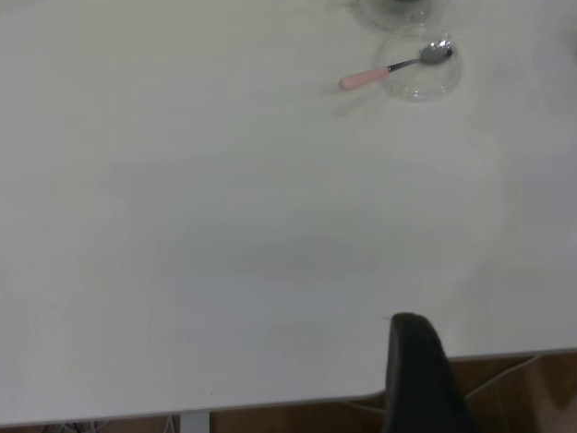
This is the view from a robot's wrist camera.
depth difference (the spoon at pixel (388, 71) farther than pixel (367, 304)) (centimeters)	10.4
Euclidean distance the spoon at pixel (388, 71) to pixel (367, 304) (centimeters)	24.5
point-to-point distance pixel (550, 121)–pixel (199, 15) (centimeters)	37.6
camera depth of pixel (479, 155) (centimeters)	53.3
pixel (396, 261) z-depth (centimeters)	48.6
viewer distance to pixel (102, 288) (centimeters)	48.0
pixel (199, 15) camera range (centimeters)	62.0
distance from pixel (479, 155) to pixel (102, 288) (centimeters)	36.0
